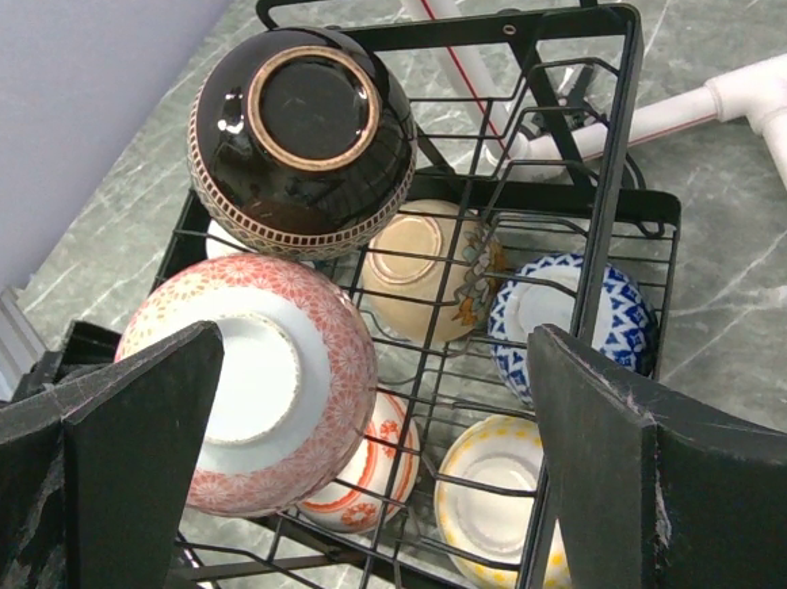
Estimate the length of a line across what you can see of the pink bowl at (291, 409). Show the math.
True size ≈ 10.5 cm
Edges: (201, 263), (315, 492)
Size in pixels = √((315 − 201)² + (492 − 263)²) = 256 px
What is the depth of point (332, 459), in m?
0.237
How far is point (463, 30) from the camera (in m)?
0.270
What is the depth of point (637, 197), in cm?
39.2
